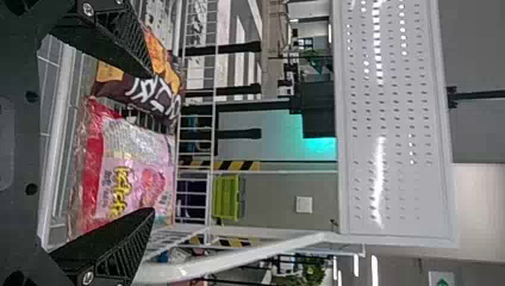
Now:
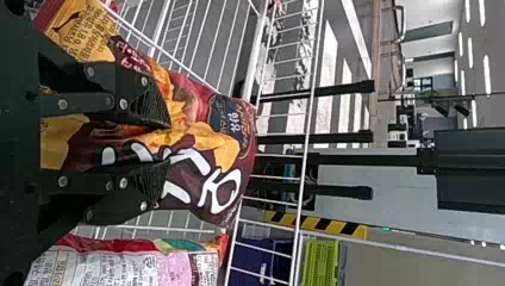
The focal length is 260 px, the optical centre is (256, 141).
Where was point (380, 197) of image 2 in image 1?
[265, 135]
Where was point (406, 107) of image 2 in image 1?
[292, 65]
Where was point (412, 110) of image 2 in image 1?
[296, 67]
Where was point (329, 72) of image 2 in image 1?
[224, 29]
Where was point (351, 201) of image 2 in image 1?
[246, 142]
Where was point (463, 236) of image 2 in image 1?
[320, 158]
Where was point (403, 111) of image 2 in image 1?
[289, 68]
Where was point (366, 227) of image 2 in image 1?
[258, 162]
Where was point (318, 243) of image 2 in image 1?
[223, 178]
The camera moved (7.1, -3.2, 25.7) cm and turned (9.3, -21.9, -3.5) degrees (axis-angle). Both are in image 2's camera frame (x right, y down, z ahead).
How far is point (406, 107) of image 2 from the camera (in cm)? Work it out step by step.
Same point in image 1: (292, 65)
Lens distortion: small
Without the rotation = (292, 65) rotated by (-9.3, 21.9, 3.5) degrees = (405, 108)
Disparity in x = 405 − 406 = -1 px, too small to triangulate
Estimated depth ≈ 827.7 cm
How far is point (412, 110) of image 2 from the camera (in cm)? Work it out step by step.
Same point in image 1: (296, 67)
Lens distortion: small
Without the rotation = (296, 67) rotated by (-9.3, 21.9, 3.5) degrees = (411, 110)
Disparity in x = 411 − 412 = -1 px, too small to triangulate
Estimated depth ≈ 818.7 cm
